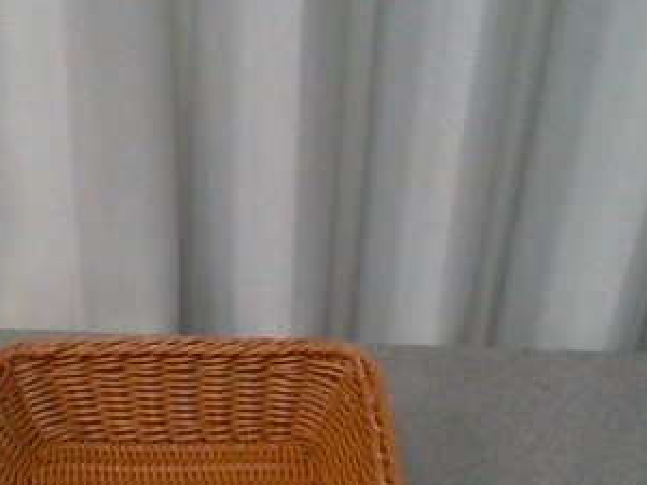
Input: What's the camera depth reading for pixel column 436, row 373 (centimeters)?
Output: 66.1 cm
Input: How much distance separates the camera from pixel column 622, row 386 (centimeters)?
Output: 65.9 cm
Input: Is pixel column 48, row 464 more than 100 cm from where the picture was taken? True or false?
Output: False
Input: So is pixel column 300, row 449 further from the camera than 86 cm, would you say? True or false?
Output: False
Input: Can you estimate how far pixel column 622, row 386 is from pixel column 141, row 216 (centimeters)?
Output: 37.9 cm
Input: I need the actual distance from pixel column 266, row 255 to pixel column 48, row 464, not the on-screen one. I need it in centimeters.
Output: 23.1 cm
